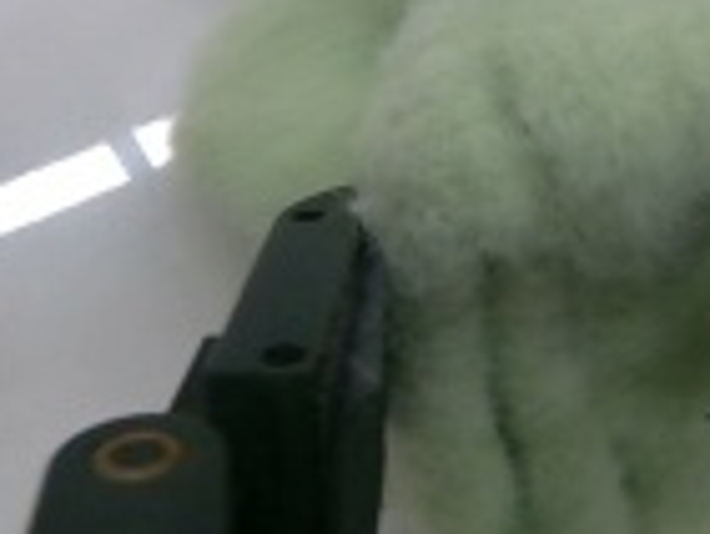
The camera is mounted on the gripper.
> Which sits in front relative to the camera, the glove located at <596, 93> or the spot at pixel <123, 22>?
glove located at <596, 93>
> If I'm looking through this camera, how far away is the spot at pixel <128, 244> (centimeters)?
14.5
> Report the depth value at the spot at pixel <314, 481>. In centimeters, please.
7.1
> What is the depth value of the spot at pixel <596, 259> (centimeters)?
9.4
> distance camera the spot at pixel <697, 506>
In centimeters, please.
11.0
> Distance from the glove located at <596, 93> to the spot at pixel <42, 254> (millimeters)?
81
